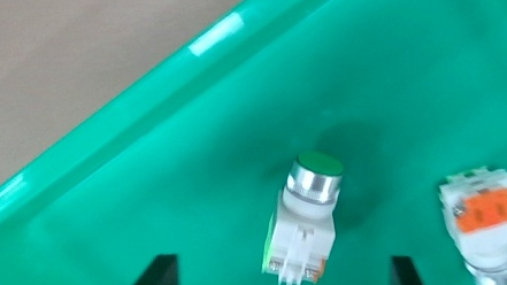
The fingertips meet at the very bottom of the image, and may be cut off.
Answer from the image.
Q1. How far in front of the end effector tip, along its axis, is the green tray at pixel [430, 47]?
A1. 7.7 centimeters

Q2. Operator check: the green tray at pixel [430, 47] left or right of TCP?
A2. Right

